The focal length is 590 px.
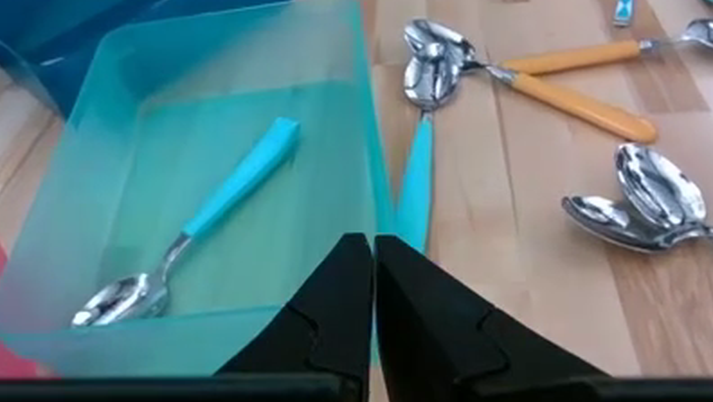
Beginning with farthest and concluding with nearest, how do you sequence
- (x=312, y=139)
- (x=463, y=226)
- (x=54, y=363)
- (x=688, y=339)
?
(x=312, y=139) → (x=463, y=226) → (x=688, y=339) → (x=54, y=363)

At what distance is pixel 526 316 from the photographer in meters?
0.301

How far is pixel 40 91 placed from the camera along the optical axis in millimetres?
426

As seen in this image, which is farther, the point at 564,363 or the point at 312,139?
the point at 312,139

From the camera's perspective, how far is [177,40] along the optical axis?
421mm

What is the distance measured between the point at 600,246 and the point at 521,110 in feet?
0.389

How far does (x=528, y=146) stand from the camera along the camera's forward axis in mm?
380

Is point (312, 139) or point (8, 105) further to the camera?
point (8, 105)

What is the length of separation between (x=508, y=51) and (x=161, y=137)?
0.273 metres

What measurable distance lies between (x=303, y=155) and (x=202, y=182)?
0.070m

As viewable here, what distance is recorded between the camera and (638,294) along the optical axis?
0.303 metres

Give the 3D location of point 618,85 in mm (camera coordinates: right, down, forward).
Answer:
(181, -81, 412)

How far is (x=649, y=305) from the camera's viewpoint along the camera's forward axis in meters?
0.299

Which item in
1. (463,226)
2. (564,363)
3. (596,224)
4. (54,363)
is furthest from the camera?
(463,226)

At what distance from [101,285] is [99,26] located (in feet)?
1.070

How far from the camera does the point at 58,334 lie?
23.6cm

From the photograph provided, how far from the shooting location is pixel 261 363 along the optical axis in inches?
2.43

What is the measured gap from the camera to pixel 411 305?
78mm

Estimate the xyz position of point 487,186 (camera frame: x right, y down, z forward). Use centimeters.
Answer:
(7.8, -0.9, 36.1)

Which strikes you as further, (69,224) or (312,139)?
(312,139)

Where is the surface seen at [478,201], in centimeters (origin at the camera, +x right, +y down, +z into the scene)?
(7.2, -0.1, 35.5)

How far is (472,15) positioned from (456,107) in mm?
122
